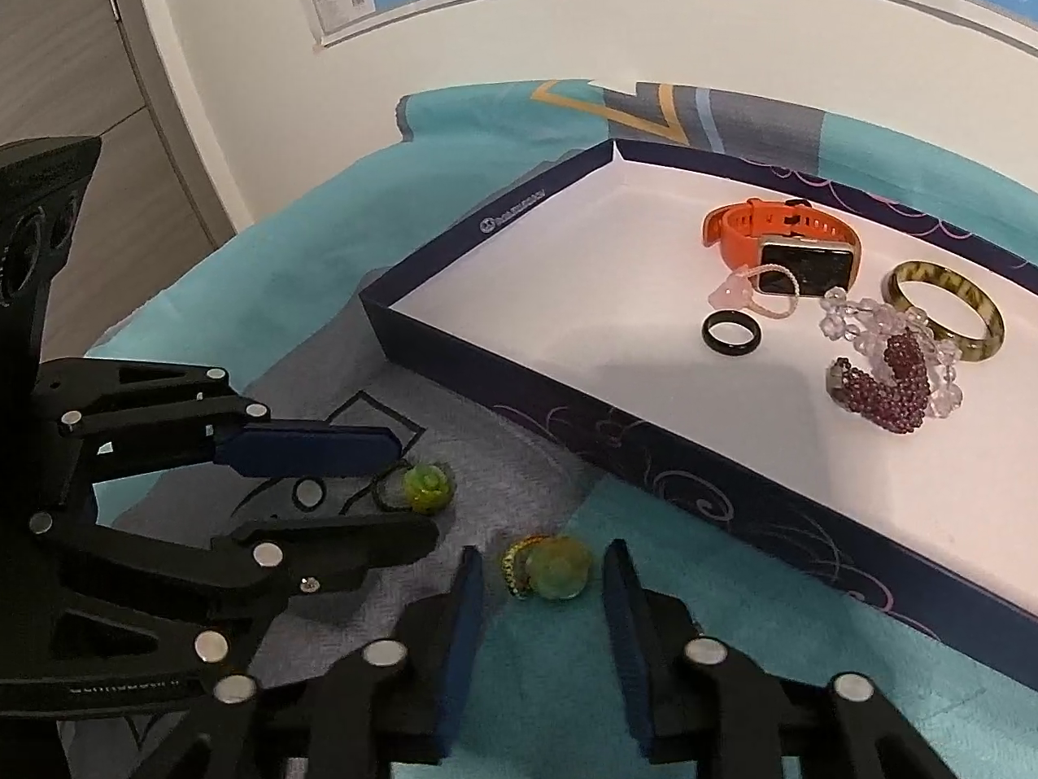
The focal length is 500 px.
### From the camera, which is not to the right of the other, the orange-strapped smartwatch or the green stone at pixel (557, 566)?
the green stone

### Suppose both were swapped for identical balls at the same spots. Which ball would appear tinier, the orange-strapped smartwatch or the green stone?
the orange-strapped smartwatch

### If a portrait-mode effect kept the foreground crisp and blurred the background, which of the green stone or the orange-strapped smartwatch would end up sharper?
the green stone

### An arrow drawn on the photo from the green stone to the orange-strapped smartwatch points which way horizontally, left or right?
right

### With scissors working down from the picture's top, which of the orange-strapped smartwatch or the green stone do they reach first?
the orange-strapped smartwatch

